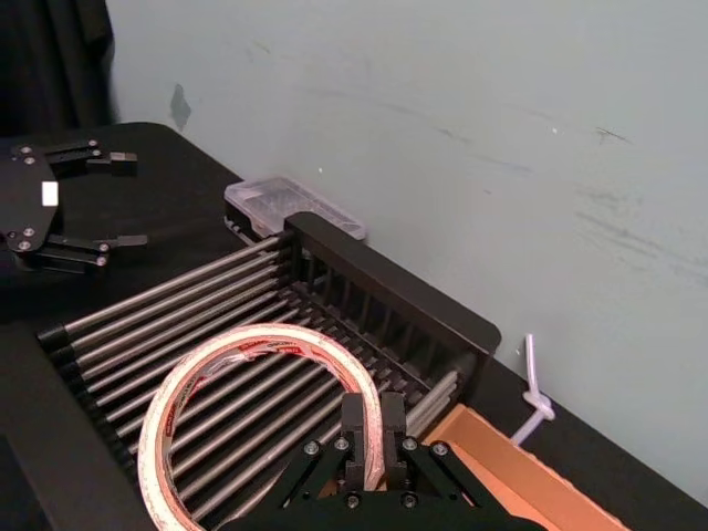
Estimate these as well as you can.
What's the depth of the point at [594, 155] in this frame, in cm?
The camera is 30.2 centimetres from the point at [594, 155].

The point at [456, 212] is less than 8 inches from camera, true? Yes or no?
no

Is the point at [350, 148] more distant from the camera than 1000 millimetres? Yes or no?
no

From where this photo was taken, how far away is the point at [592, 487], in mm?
320 millimetres from the camera.

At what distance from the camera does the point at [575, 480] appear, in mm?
Looks like 322 millimetres.

